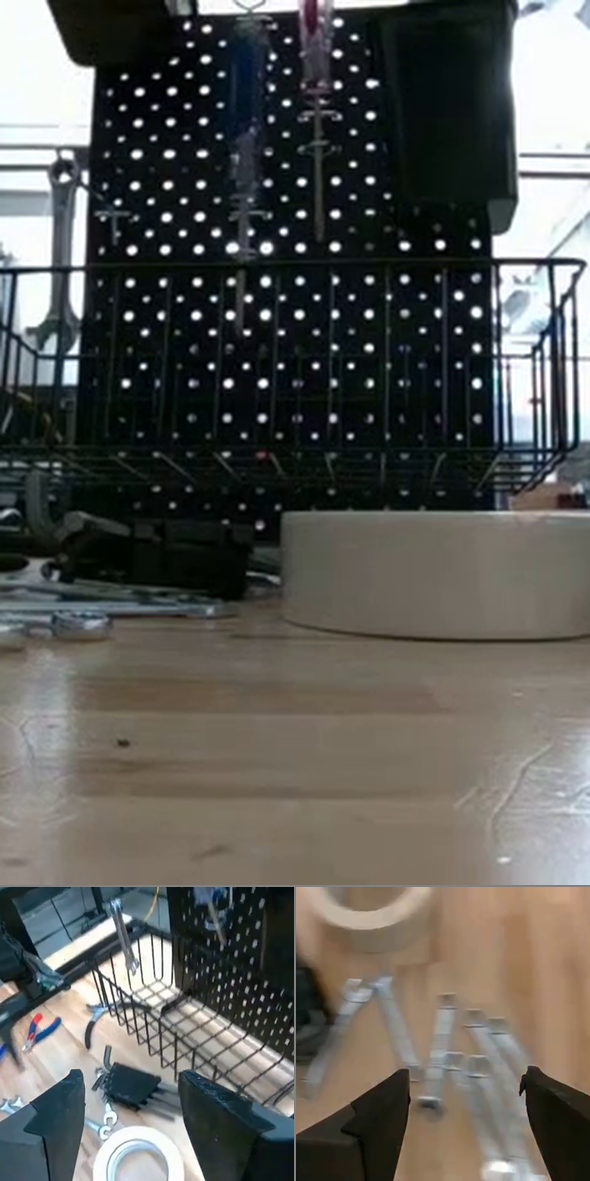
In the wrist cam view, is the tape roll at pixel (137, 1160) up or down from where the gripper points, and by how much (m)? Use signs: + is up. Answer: -0.247
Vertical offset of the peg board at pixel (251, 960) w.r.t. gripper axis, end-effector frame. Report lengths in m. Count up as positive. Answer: 0.026
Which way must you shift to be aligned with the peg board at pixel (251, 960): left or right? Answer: right
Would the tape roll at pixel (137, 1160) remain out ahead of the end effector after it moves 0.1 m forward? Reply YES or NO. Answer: YES
